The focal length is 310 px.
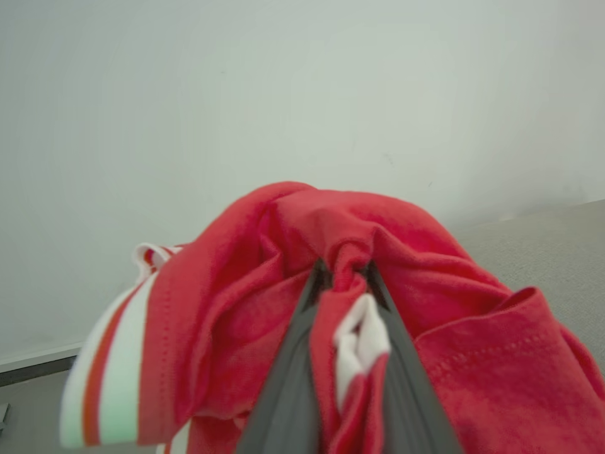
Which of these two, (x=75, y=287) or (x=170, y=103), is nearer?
(x=170, y=103)

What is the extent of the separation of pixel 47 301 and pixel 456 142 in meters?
1.03

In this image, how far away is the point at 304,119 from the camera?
2.160ft

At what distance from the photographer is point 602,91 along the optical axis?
932 mm

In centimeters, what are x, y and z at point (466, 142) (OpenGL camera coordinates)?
(46.4, 24.2, -83.4)

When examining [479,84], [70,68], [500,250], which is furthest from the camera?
[479,84]

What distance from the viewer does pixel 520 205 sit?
1064 millimetres

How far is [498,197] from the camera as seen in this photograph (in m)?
1.00

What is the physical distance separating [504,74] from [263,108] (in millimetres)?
655

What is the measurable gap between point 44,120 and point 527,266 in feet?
2.83

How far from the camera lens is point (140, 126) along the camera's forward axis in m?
0.57

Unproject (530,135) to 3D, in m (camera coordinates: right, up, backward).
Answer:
(0.733, 0.296, -0.913)

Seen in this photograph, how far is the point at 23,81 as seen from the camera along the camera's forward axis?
492 millimetres

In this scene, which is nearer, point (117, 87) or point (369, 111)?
point (117, 87)

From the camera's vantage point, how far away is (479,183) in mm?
929

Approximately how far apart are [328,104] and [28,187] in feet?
1.84

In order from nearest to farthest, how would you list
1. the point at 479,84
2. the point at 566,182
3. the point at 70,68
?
1. the point at 70,68
2. the point at 479,84
3. the point at 566,182

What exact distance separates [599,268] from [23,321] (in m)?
1.13

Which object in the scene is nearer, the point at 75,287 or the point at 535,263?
the point at 535,263

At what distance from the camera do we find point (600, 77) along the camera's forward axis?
900 mm

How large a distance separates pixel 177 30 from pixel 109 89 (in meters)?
0.14

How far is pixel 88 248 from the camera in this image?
24.88 inches

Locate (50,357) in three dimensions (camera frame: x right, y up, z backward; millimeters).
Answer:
(-545, -284, -694)
